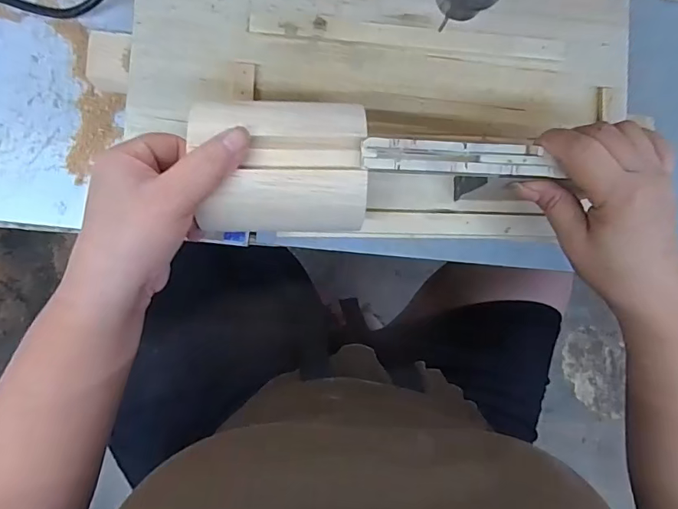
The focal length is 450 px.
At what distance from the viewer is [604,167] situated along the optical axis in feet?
0.78

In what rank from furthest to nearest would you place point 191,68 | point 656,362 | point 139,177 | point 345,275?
point 345,275, point 191,68, point 656,362, point 139,177

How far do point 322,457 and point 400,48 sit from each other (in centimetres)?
29.2

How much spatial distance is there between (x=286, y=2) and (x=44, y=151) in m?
0.22

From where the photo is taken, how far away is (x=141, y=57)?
331mm

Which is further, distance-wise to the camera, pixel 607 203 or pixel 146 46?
pixel 146 46

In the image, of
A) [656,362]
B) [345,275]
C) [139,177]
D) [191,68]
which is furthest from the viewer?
[345,275]

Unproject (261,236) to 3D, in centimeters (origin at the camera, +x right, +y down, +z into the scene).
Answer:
(-6.1, -1.4, 36.0)

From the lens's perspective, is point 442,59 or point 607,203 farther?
point 442,59

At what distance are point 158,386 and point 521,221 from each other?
36.9 cm

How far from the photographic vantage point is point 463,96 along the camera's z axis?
349 mm

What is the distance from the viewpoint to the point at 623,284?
0.24 m

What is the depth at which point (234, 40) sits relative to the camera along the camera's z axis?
0.33 m

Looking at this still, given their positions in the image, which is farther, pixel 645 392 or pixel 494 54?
pixel 494 54

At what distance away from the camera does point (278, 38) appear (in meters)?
0.33

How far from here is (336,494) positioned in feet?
0.61

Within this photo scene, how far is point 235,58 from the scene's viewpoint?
331mm

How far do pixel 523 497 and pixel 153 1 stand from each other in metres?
0.39

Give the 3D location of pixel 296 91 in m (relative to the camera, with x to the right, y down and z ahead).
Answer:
(-0.032, -0.124, 0.341)

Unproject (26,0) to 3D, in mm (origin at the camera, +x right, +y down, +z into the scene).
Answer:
(-243, -198, 355)

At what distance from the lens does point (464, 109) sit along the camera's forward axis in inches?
13.78

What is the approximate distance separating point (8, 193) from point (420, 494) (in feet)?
1.16

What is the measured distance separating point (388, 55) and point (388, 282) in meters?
0.77
